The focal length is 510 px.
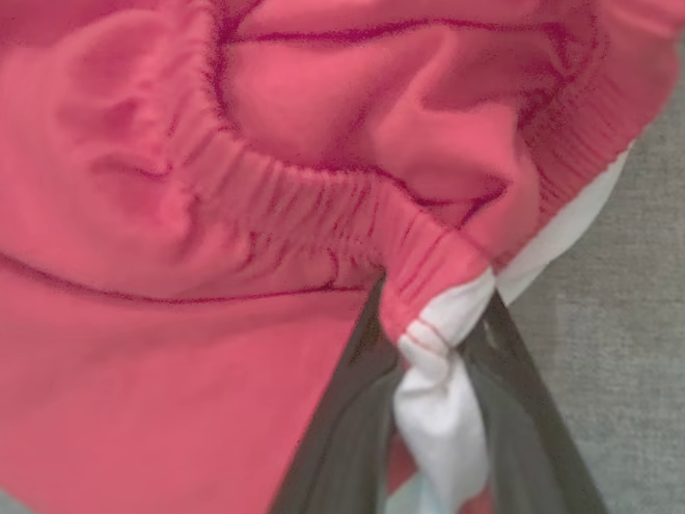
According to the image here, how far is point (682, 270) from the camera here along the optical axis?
10.1cm

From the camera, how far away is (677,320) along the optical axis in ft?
0.323

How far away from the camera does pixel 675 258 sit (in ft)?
0.334

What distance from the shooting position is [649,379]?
0.320ft

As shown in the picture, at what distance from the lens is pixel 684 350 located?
0.316 ft

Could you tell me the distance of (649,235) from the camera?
10.5 centimetres

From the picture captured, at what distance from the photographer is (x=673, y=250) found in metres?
0.102

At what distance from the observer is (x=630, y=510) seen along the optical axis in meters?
0.093
